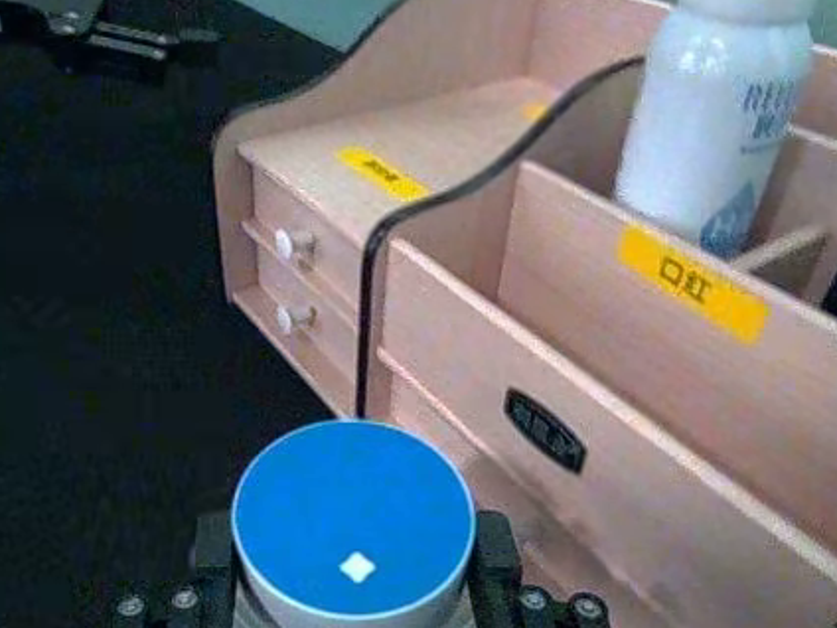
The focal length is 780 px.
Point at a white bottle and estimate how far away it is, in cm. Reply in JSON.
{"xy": [731, 54], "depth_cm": 21.4}
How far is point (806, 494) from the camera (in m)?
0.218
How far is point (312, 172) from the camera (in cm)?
32.0
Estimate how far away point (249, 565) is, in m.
0.143
